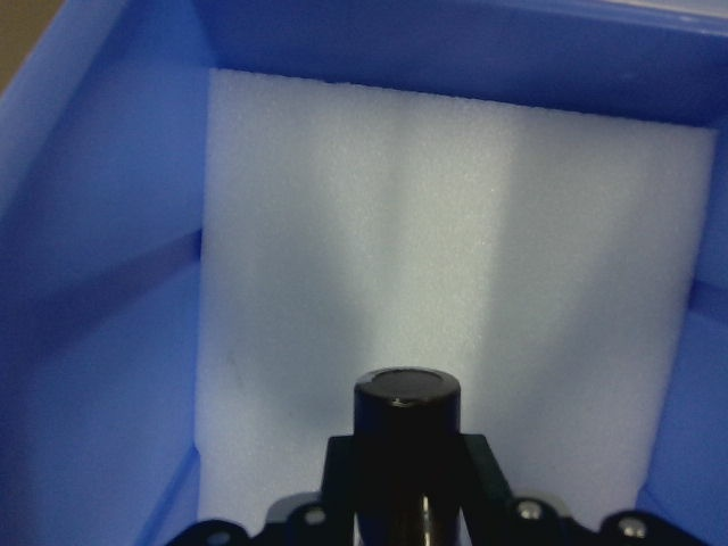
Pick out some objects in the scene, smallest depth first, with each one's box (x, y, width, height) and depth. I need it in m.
- blue plastic bin: [0, 0, 728, 546]; 0.123 m
- white foam sheet: [197, 71, 516, 461]; 0.208 m

